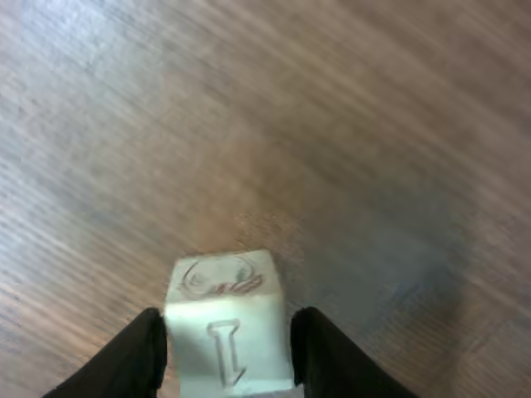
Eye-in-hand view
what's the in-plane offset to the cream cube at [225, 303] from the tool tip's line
Left 0.1 cm; up 1.2 cm.
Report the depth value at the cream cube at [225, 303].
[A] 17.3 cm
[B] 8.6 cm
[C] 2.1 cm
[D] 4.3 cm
B
